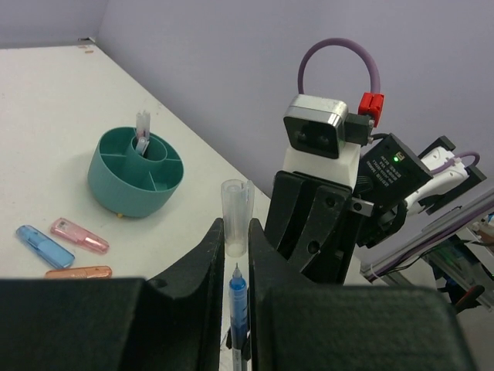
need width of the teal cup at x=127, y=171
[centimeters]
13.4 centimeters wide.
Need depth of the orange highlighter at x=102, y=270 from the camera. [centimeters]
Estimated at 43.8 centimeters.
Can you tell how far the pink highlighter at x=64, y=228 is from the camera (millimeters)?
443 millimeters or so.
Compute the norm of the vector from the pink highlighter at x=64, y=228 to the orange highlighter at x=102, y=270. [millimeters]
It's about 85 millimeters.
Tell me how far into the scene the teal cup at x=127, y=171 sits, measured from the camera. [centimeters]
The teal cup at x=127, y=171 sits about 49.9 centimeters away.
